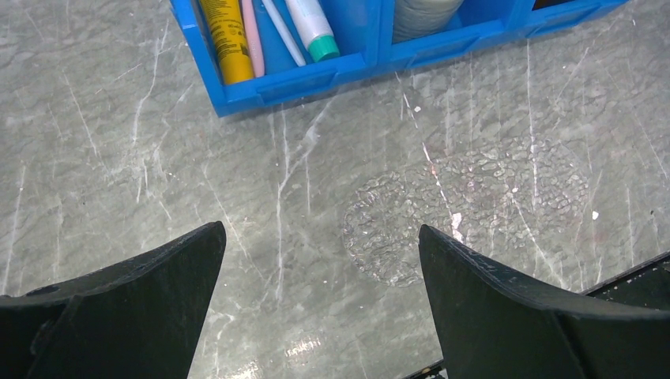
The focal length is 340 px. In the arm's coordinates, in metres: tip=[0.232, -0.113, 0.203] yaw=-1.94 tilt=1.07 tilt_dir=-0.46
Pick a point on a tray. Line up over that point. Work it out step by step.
Tray: at (474, 197)
Spot straight below the gripper: (294, 241)
Gap right in the image ≈ 0.194 m
Gap up in the image ≈ 0.053 m
Image right, in the arm's axes = (cos(yaw), sin(yaw)) = (cos(-1.94), sin(-1.94)) = (-0.361, -0.933)
Image up, in the arm's axes = (-sin(yaw), cos(yaw)) = (0.933, -0.361)
Move = gap right · image right + gap up · image up = 0.194 · (-0.361, -0.933) + 0.053 · (0.933, -0.361) = (-0.021, -0.200) m
Goal = tip + move = (0.232, -0.113) + (-0.021, -0.200) = (0.211, -0.313) m
Distance to move = √((-0.021)² + (-0.200)²) = 0.201 m
Lined up already (within 0.02 m)? 0.201 ≥ 0.02, so no
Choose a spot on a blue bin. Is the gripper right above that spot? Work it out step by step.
Blue bin: at (317, 76)
Spot straight below the gripper: (294, 241)
Gap right in the image ≈ 0.011 m
Gap up in the image ≈ 0.145 m
Image right, in the arm's axes = (cos(yaw), sin(yaw)) = (cos(-1.94), sin(-1.94)) = (-0.361, -0.933)
Image up, in the arm's axes = (-sin(yaw), cos(yaw)) = (0.933, -0.361)
Move = gap right · image right + gap up · image up = 0.011 · (-0.361, -0.933) + 0.145 · (0.933, -0.361) = (0.131, -0.063) m
Goal = tip + move = (0.232, -0.113) + (0.131, -0.063) = (0.363, -0.176) m
Distance to move = √(0.131² + (-0.063)²) = 0.145 m
Lined up (within 0.02 m)? 0.145 ≥ 0.02, so no
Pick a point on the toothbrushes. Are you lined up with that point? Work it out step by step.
Toothbrushes: at (252, 39)
Spot straight below the gripper: (294, 241)
Gap right in the image ≈ -0.050 m
Gap up in the image ≈ 0.199 m
Image right, in the arm's axes = (cos(yaw), sin(yaw)) = (cos(-1.94), sin(-1.94)) = (-0.361, -0.933)
Image up, in the arm's axes = (-sin(yaw), cos(yaw)) = (0.933, -0.361)
Move = gap right · image right + gap up · image up = -0.050 · (-0.361, -0.933) + 0.199 · (0.933, -0.361) = (0.204, -0.025) m
Goal = tip + move = (0.232, -0.113) + (0.204, -0.025) = (0.436, -0.138) m
Distance to move = √(0.204² + (-0.025)²) = 0.206 m
Lined up (within 0.02 m)? 0.206 ≥ 0.02, so no
